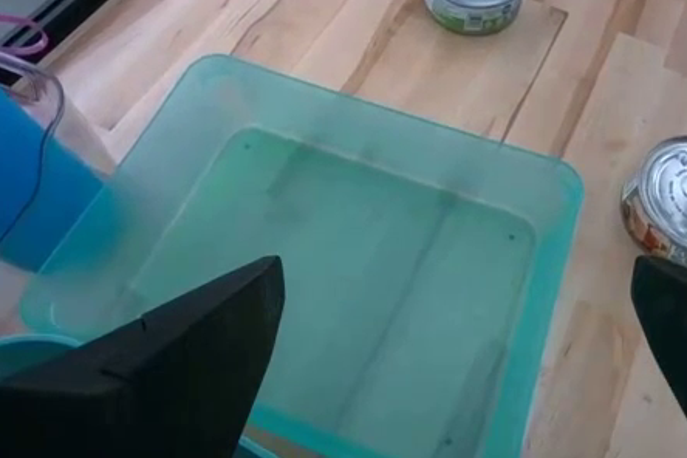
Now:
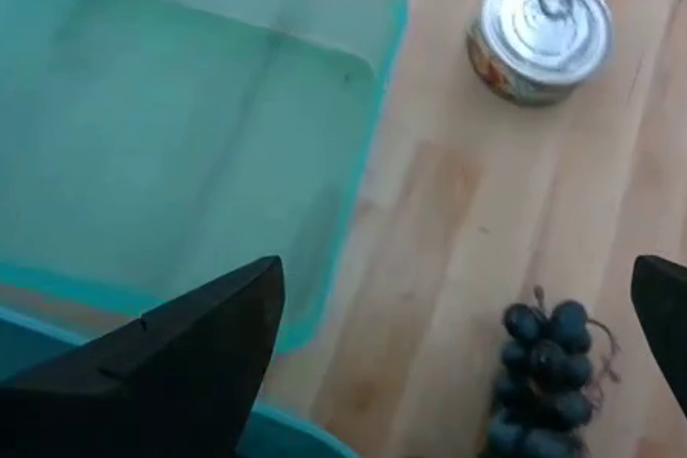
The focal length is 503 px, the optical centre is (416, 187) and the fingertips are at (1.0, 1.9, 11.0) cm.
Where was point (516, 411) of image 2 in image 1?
out of view
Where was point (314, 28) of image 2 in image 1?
[482, 192]
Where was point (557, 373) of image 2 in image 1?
out of view
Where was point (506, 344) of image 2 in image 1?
out of view
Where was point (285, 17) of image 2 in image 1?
[456, 182]
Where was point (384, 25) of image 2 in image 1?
[550, 196]
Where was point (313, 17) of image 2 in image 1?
[481, 184]
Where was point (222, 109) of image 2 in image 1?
[400, 258]
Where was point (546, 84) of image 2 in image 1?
out of view
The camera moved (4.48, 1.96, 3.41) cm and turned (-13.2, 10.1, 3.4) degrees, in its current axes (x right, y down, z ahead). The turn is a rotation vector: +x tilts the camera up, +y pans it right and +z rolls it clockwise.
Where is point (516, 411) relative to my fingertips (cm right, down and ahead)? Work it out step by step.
In image 1: out of view, so can't triangulate
Estimated depth ≈ 22.6 cm
Right of the camera = (x - centre x) · depth / focal length = (516 - 416) · 22.6 / 503 = 4.5 cm
Down from the camera = (y - centre y) · depth / focal length = (411 - 187) · 22.6 / 503 = 10.1 cm
Offset = (right, down, depth) - fingertips = (4.5, 10.1, 22.6) - (1.0, 1.9, 11.0) = (3.5, 8.2, 11.6) cm
Would closing now pinch that exact spot? no
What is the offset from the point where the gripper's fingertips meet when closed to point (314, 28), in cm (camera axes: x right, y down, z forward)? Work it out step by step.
In image 1: (482, 192)
Lens distortion: small
Without the rotation = (482, 192) rotated by (13.2, -10.1, -3.4) degrees = (390, 73)
Parallax in x = 390 - 314 = 76 px
Pixels from centre = 390 - 416 = -26 px
Depth = (focal length · move right - pixels from centre · move ahead) / parallax = (503 · 4.48 - (-26) · 3.41) / 76 = (2253.44 - (-88.66)) / 76 = 2342.1 / 76 = 30.8 cm
Right of the camera = (x - centre x) · depth / focal length = (314 - 416) · 30.8 / 503 = -6.2 cm
Down from the camera = (y - centre y) · depth / focal length = (28 - 187) · 30.8 / 503 = -9.7 cm
Offset = (right, down, depth) - fingertips = (-6.2, -9.7, 30.8) - (1.0, 1.9, 11.0) = (-7.2, -11.6, 19.8) cm
Would closing now pinch that exact spot? no
